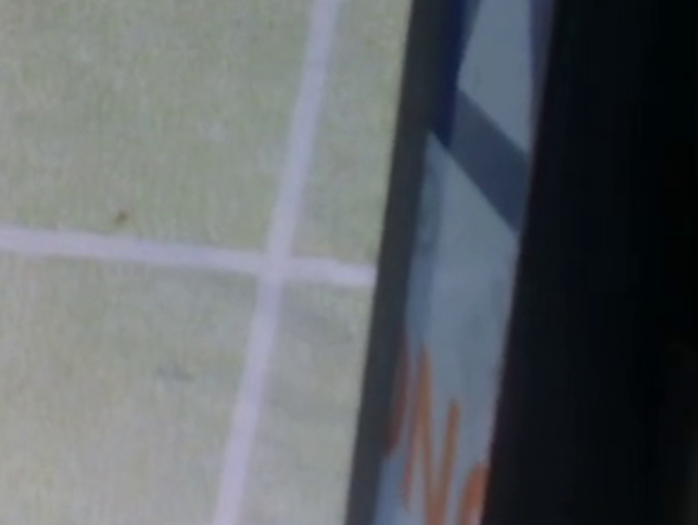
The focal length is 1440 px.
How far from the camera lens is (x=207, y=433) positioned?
6.51 inches

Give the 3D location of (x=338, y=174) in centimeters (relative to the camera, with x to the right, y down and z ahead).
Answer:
(-0.1, -1.0, 15.6)

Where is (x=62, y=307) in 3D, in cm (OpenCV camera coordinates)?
(-3.1, 0.5, 15.7)

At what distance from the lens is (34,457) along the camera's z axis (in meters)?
0.16

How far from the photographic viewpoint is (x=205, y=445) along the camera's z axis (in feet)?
0.54

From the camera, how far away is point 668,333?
12.3cm

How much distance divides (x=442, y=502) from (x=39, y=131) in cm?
5.6

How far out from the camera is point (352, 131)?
155mm

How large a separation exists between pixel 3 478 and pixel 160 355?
0.075ft

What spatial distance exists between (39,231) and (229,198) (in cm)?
2.1

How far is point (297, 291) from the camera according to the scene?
16.1cm

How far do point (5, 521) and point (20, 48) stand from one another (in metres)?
0.06

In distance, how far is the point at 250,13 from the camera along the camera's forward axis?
148 mm

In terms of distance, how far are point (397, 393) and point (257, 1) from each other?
44 mm

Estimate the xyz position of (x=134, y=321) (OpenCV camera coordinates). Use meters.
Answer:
(-0.024, 0.007, 0.159)

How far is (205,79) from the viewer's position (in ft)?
0.49

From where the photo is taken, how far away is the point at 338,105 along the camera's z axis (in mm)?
153
